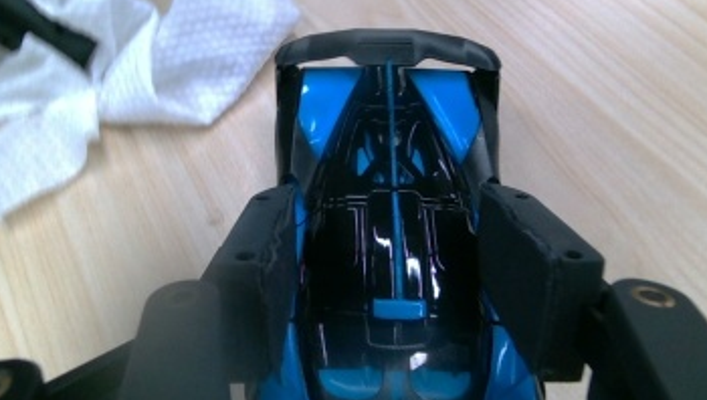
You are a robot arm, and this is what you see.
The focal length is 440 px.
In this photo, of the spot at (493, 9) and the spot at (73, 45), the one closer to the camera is the spot at (73, 45).
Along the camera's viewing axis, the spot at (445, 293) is 9 cm out.
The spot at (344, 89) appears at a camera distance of 12 cm.
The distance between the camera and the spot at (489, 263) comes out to 9 cm.
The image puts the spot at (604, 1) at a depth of 20 cm.
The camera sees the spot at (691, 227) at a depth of 14 cm.
